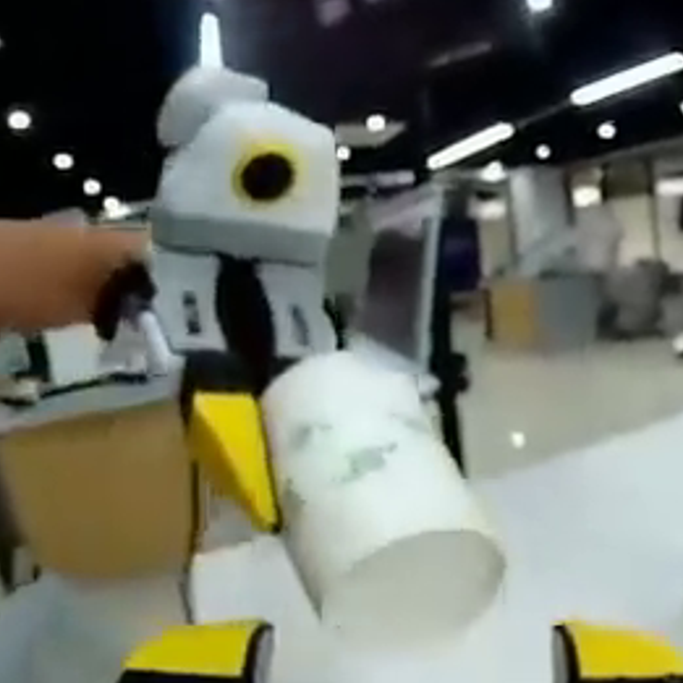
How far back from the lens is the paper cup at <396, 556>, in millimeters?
128 millimeters.

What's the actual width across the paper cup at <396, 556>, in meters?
0.050 meters.

